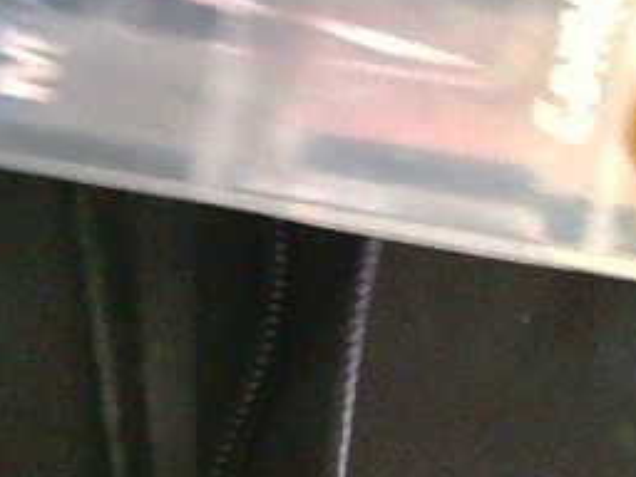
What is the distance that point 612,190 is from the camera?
88mm

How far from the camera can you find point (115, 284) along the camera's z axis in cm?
17.0

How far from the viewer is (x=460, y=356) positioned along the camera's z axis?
20.1cm

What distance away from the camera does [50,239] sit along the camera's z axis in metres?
0.17

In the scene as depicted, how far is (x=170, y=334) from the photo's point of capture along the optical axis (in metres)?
0.17

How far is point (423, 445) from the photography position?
0.19 m

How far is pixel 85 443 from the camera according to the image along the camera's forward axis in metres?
0.16

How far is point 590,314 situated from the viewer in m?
0.21

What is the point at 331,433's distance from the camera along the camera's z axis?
0.568ft
